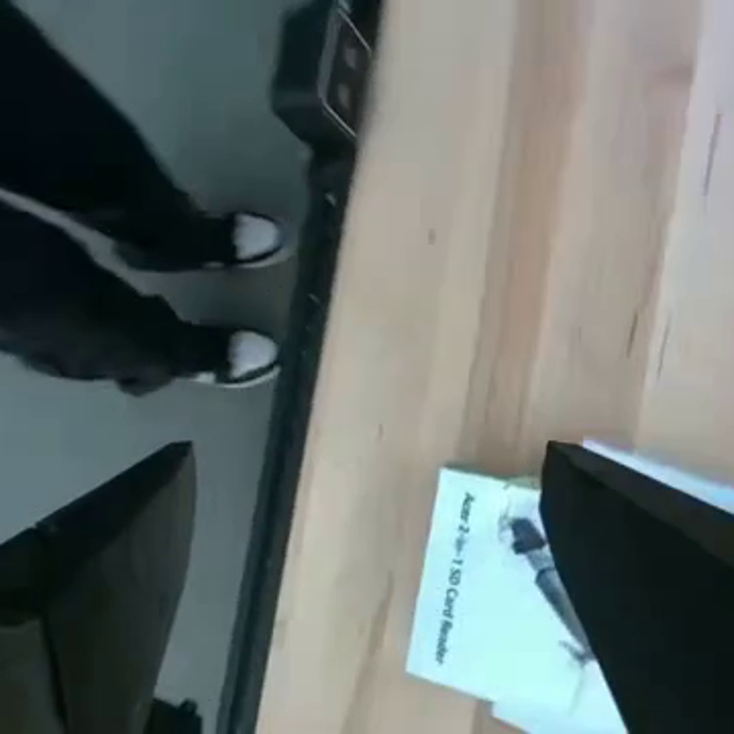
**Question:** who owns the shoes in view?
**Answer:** can't tell from the photo

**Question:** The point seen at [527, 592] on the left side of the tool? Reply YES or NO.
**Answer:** NO

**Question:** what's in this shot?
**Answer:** A gripper's view over a wooden tabletop with a white printed SD card reader package on it, and someone's legs and shoes on the grey floor beside it.

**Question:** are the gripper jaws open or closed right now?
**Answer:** The jaws are open, with a wide gap between them.

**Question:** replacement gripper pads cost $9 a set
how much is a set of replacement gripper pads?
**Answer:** A set costs $9.

